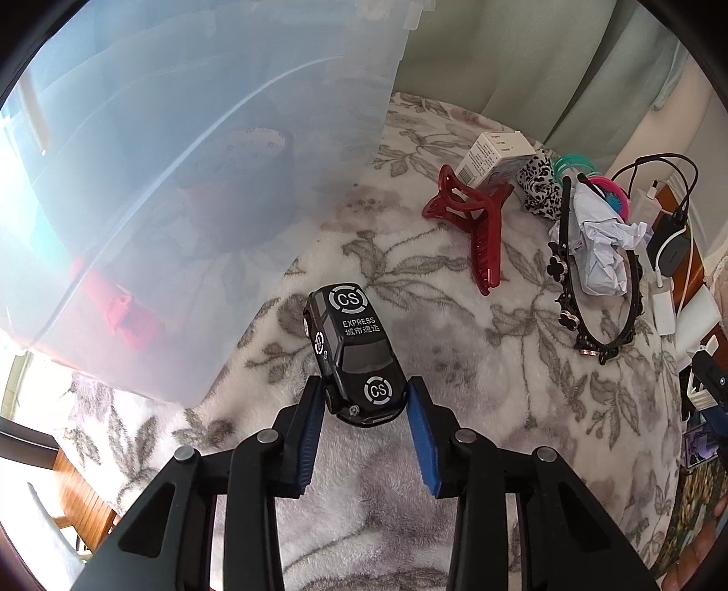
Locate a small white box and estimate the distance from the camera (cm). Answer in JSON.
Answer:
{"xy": [496, 154], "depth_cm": 15.0}

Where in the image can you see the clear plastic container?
[182, 182]

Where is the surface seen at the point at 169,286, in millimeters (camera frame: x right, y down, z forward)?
(-59, -8, 71)

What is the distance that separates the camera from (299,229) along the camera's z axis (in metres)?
0.15

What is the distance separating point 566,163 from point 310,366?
0.34 metres

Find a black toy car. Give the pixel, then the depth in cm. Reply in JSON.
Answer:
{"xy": [353, 354], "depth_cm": 11.0}

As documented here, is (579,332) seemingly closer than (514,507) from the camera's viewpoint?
No

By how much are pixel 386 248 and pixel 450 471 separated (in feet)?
0.46

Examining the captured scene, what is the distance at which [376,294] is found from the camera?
158mm

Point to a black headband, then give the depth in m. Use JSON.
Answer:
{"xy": [565, 270], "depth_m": 0.137}

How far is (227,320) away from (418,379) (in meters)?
0.09

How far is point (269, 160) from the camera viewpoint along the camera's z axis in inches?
3.52

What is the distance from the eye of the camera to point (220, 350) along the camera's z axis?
0.401 ft

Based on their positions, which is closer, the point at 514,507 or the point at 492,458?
the point at 492,458

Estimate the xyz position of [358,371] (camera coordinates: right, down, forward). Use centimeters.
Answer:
(-0.2, 2.3, 10.9)

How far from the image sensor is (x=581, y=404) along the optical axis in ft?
0.44

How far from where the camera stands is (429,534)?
9.9 centimetres

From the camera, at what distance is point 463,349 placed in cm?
14.7

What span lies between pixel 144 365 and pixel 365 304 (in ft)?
0.31

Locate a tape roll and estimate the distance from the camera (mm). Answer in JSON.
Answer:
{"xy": [246, 150], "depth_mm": 73}

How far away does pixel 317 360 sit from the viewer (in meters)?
0.12

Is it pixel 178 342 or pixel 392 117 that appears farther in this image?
pixel 392 117
